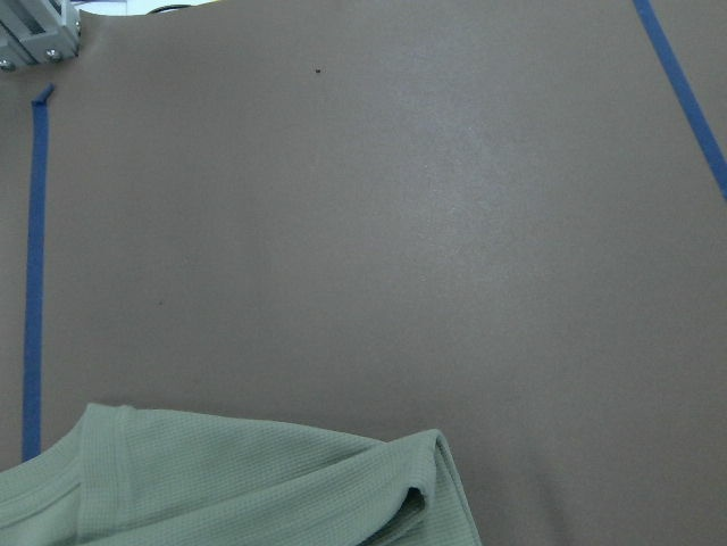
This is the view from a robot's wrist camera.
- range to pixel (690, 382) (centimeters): 26.0
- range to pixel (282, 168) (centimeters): 31.9
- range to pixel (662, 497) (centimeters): 24.4
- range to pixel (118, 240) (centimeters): 31.1
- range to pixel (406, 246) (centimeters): 29.6
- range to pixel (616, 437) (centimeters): 25.4
